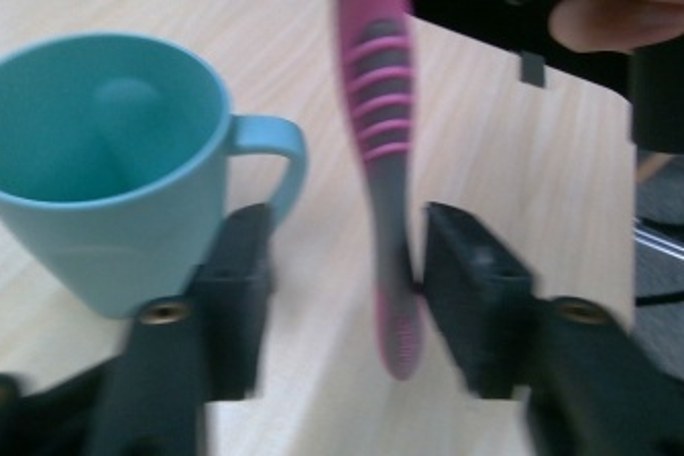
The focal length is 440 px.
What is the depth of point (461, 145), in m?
0.311
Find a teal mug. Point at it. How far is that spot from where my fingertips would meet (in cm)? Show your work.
Where the fingertips would meet: pixel (343, 241), depth ≈ 11.4 cm
Teal mug: pixel (96, 133), depth ≈ 19.8 cm
Ahead = object depth - fingertip depth = 19.8 - 11.4 = 8.4 cm
Right of the fingertips ≈ -10.3 cm
Down from the fingertips ≈ -4.3 cm
Distance = √(ahead² + right² + down²) = √(8.4² + (-10.3)² + (-4.3)²) = 14.0 cm
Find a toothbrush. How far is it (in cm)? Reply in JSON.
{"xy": [375, 51], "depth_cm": 8.9}
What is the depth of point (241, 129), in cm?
16.1
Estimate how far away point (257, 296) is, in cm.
7.9
